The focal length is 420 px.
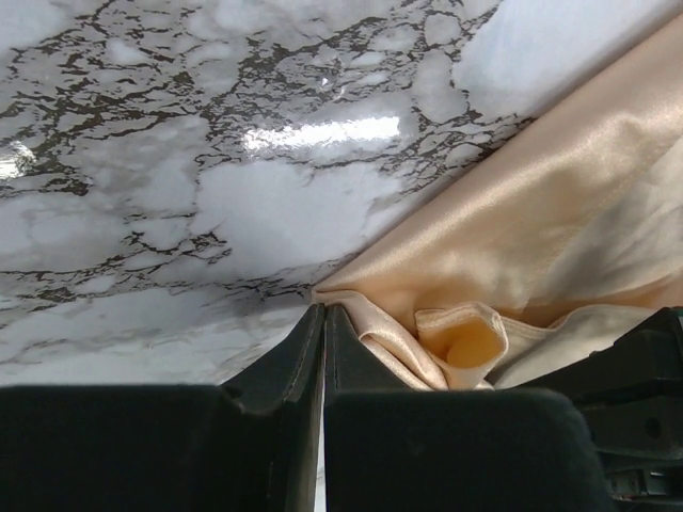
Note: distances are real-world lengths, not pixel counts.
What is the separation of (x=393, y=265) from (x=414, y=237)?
0.013m

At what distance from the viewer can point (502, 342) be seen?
0.175m

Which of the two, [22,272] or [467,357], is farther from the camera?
[467,357]

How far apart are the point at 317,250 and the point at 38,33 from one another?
9.0 cm

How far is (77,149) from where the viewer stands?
0.310ft

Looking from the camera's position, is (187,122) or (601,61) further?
(601,61)

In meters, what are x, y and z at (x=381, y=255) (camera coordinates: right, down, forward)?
(0.014, -0.002, 0.153)

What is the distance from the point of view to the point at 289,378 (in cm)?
8.2

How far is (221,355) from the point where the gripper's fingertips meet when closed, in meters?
0.042

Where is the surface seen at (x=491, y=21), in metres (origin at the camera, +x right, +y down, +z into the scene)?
(0.043, -0.070, 0.121)

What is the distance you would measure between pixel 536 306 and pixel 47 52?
237mm

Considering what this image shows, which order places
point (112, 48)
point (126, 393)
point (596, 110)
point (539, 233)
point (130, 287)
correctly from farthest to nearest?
point (539, 233), point (596, 110), point (130, 287), point (112, 48), point (126, 393)

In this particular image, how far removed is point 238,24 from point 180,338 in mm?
97

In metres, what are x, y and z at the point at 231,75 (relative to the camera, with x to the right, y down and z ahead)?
(-0.027, -0.044, 0.099)

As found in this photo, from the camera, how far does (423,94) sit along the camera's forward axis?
12.5 centimetres

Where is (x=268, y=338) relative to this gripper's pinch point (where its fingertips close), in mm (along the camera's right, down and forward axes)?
(-23, 11, 10)

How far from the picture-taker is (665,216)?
0.231m

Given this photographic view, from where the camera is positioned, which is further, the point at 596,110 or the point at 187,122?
the point at 596,110

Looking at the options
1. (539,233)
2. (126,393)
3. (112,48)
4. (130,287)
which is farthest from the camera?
(539,233)

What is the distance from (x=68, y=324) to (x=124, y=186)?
47 mm

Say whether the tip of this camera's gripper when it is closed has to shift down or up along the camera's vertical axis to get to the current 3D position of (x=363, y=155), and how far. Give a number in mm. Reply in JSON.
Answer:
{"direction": "up", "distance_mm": 51}

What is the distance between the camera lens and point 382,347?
6.29 inches

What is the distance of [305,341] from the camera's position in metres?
0.105

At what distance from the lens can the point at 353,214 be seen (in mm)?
141

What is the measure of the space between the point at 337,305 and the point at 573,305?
6.88 inches

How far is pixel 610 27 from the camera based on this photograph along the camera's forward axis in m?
0.141

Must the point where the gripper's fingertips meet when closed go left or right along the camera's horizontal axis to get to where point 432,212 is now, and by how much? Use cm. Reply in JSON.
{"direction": "right", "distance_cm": 3.8}
